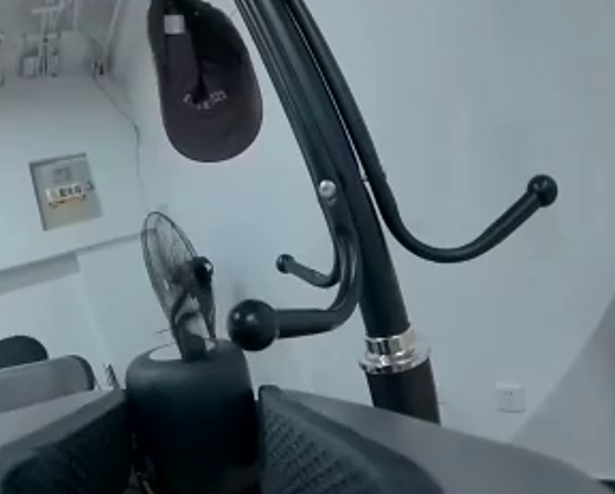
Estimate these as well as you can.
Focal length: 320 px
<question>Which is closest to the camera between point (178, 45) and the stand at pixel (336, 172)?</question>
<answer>The nearer one is the stand at pixel (336, 172).</answer>
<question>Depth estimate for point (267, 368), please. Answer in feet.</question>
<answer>That's 6.3 feet.</answer>
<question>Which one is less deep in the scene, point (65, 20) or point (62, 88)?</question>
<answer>It looks like point (65, 20) is nearer.</answer>
